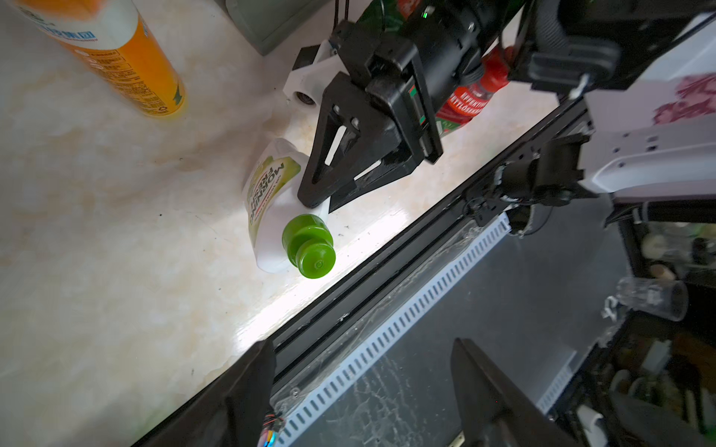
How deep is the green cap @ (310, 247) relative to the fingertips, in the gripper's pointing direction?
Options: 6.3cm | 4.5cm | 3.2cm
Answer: 6.3cm
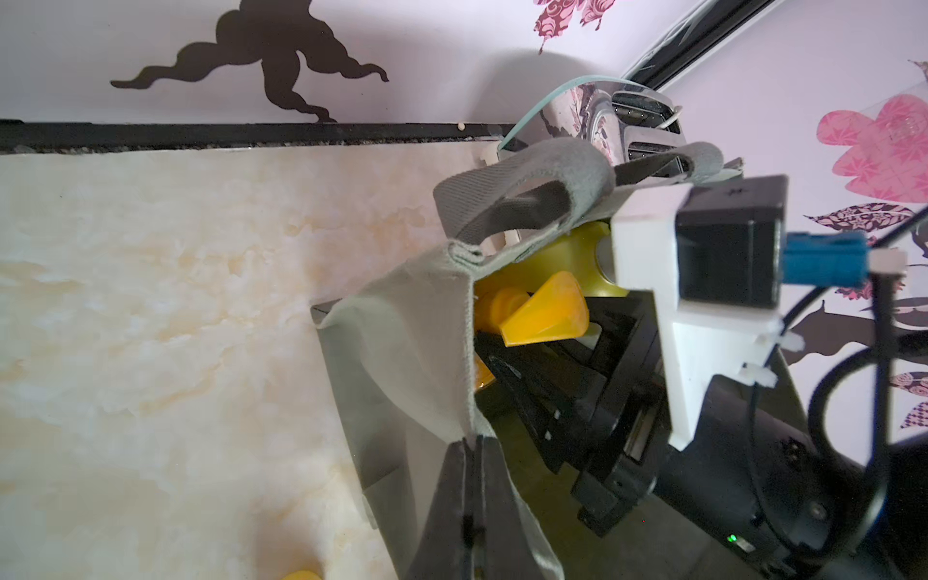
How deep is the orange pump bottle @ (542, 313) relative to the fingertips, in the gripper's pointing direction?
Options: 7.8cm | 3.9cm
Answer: 7.8cm
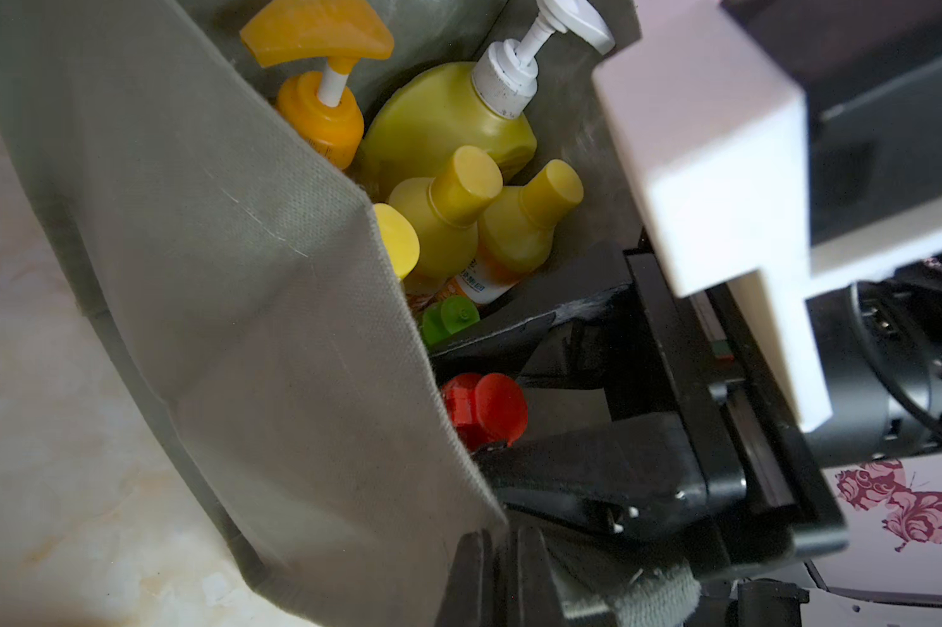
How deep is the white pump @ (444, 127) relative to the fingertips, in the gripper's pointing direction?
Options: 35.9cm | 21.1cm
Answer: 21.1cm
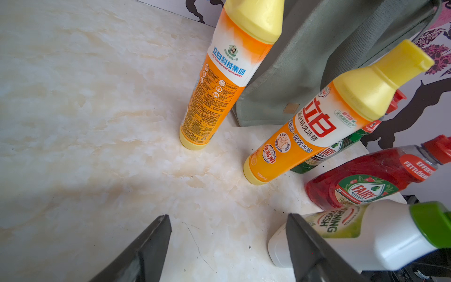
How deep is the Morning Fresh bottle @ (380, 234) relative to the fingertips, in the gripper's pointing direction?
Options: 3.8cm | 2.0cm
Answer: 2.0cm
